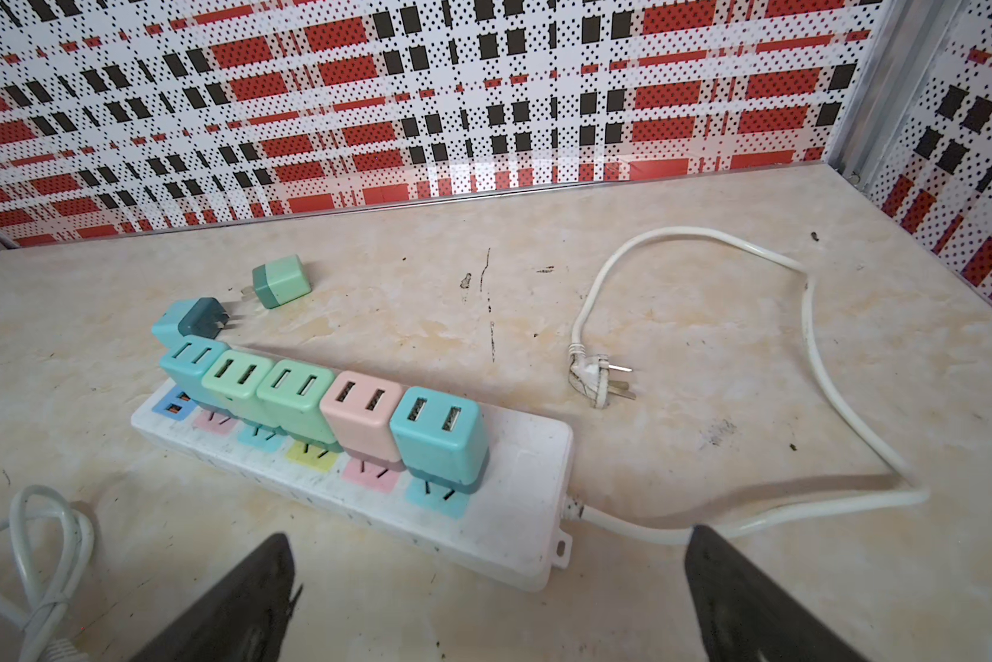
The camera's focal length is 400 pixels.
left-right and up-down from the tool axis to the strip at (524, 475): Right by 2.3 centimeters, down by 7.0 centimeters.
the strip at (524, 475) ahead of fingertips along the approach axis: 9.1 centimeters.
